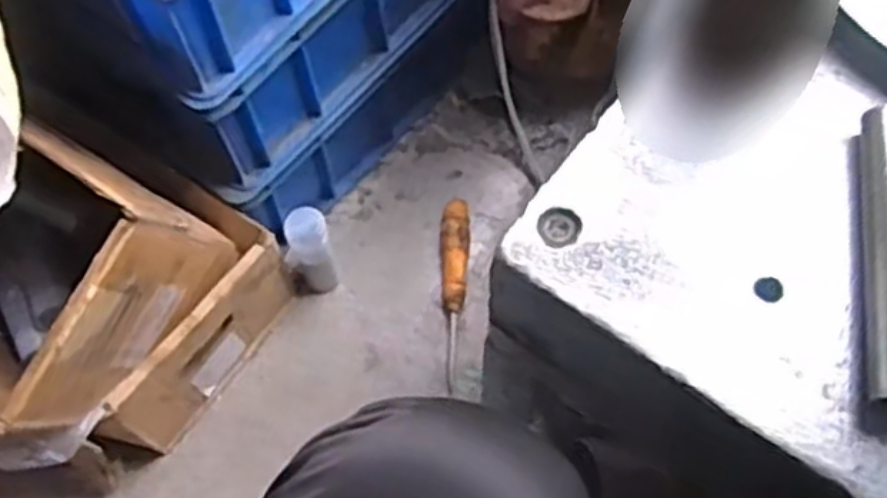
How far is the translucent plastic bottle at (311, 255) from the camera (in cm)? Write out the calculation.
Opposite edges: (299, 207), (318, 294)
Real size ≈ 8.6 cm
Size in pixels = √((318 - 299)² + (294 - 207)²) = 89 px
Focal length ≈ 940 px
Depth = focal length · real size / size in pixels = 940 · 8.6 / 89 = 90.8 cm
